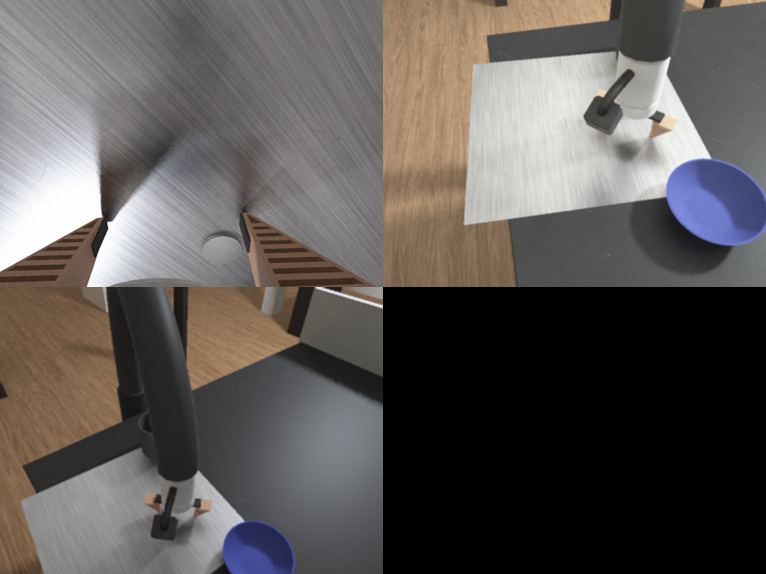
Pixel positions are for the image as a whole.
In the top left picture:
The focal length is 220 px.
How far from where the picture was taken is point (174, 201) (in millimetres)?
111

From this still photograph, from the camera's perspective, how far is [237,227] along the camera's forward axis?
11.9cm

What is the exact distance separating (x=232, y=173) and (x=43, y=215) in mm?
98

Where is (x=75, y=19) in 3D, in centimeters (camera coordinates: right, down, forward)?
(-4.0, -4.3, 7.7)

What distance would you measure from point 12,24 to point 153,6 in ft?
0.162

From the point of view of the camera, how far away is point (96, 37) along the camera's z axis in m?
0.079

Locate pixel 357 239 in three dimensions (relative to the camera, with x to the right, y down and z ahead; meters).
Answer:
(0.092, 0.053, 0.124)

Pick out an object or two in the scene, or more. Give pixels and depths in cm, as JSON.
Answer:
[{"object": "coin", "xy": [221, 249], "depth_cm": 12.3}]

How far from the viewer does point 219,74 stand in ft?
0.280

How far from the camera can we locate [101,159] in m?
0.100

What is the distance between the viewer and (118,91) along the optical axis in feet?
0.288

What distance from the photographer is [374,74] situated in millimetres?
86

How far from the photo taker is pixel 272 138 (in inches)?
3.82
